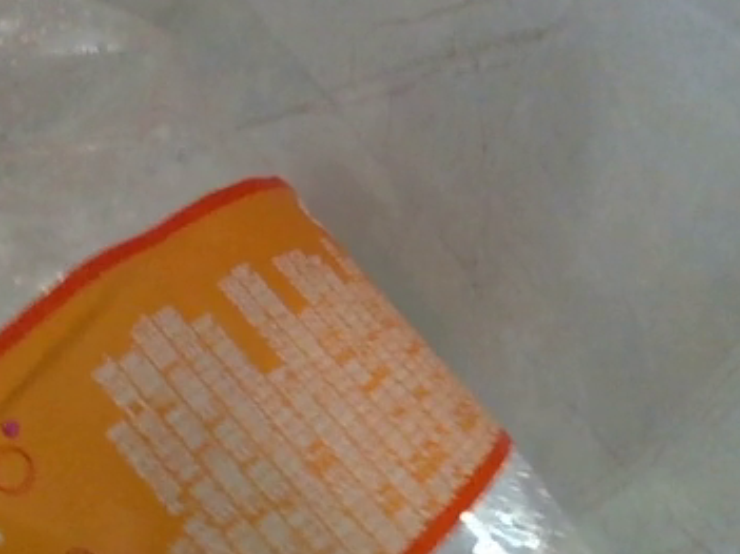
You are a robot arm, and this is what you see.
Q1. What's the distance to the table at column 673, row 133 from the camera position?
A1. ~11.0cm

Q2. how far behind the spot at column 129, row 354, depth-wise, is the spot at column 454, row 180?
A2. ~4.0cm

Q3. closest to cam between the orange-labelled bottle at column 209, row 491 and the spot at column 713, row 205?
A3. the orange-labelled bottle at column 209, row 491

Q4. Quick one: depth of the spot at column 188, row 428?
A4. ~7.4cm

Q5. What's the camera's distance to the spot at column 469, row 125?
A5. ~11.3cm

